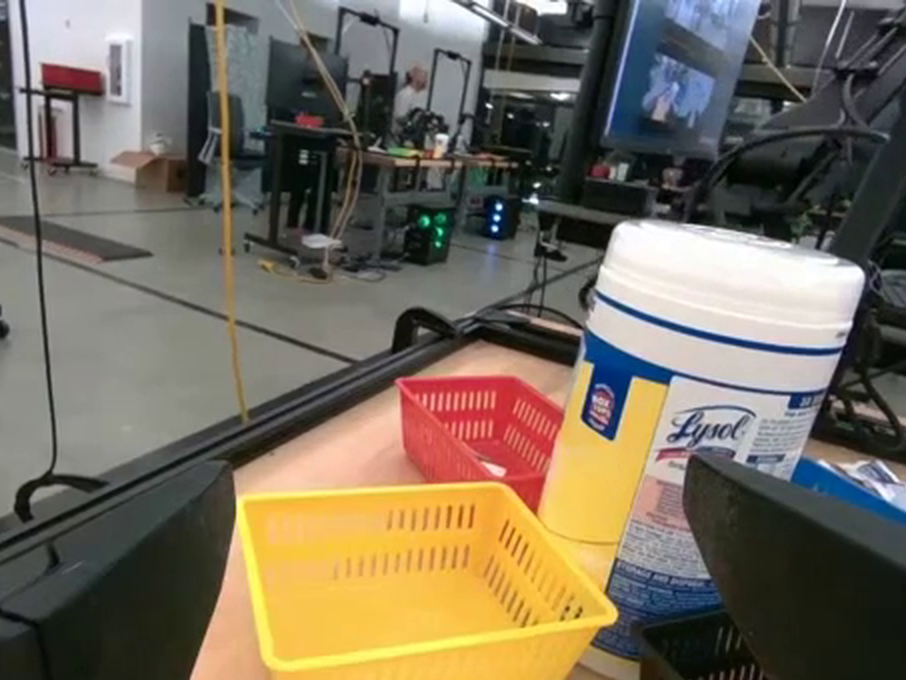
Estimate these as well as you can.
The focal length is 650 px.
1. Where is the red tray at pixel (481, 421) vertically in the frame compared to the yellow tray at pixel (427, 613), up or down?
Up.
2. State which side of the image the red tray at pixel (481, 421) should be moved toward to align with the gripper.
Left.
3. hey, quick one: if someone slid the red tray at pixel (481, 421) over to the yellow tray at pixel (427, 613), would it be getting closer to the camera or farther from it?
Closer.
